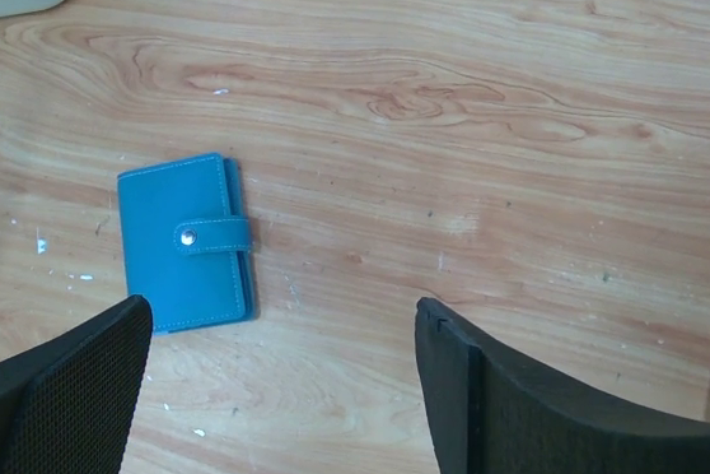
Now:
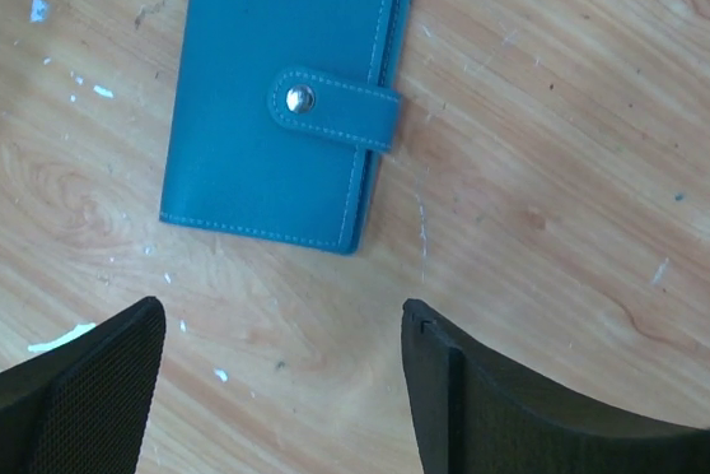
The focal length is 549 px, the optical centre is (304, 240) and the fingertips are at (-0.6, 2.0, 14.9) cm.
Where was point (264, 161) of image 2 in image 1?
[181, 278]
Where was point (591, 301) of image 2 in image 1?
[408, 294]
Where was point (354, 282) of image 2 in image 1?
[263, 336]
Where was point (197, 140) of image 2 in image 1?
[142, 281]
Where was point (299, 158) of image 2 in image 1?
[200, 270]
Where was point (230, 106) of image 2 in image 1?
[154, 255]
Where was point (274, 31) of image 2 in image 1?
[167, 207]
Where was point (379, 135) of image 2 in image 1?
[241, 241]
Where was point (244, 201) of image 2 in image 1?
[177, 306]
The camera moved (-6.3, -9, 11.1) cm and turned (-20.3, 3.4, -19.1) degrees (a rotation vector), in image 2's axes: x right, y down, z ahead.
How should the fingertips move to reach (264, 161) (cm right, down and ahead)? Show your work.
In image 1: (181, 278)
Lens distortion: small
Without the rotation = (181, 278) rotated by (20.3, -3.4, 19.1) degrees = (167, 29)
Disparity in y = 29 − 161 = -132 px
Pixels from centre = 29 − 240 = -211 px
Depth = (focal length × move down − pixels from centre × move ahead) / disparity = (549 × (-9) − (-211) × 11.1) / (-132) = (-4941 − (-2342.1)) / (-132) = -2598.9 / (-132) = 19.7 cm
Right of the camera = (x − centre x) × depth / focal length = (264 − 304) × 19.7 / 549 = -1.4 cm
Down from the camera = (y − centre y) × depth / focal length = (161 − 240) × 19.7 / 549 = -2.8 cm
From the fingertips = (right, down, depth) − fingertips = (-1.4, -2.8, 19.7) − (-0.6, 2.0, 14.9) = (-0.8, -4.8, 4.8) cm
Would the fingertips close on that exact spot? no
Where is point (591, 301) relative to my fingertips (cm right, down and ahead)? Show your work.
In image 1: (408, 294)
Lens distortion: small
Without the rotation = (408, 294) rotated by (20.3, -3.4, 19.1) degrees = (386, 127)
Disparity in x = 386 − 591 = -205 px
Pixels from centre = 386 − 304 = 82 px
Depth = (focal length × move right − pixels from centre × move ahead) / disparity = (549 × (-6.3) − 82 × 11.1) / (-205) = (-3458.7 − 910.2) / (-205) = -4368.9 / (-205) = 21.3 cm
Right of the camera = (x − centre x) × depth / focal length = (591 − 304) × 21.3 / 549 = 11.1 cm
Down from the camera = (y − centre y) × depth / focal length = (301 − 240) × 21.3 / 549 = 2.4 cm
From the fingertips = (right, down, depth) − fingertips = (11.1, 2.4, 21.3) − (-0.6, 2.0, 14.9) = (11.7, 0.4, 6.4) cm
Would the fingertips close on that exact spot? no
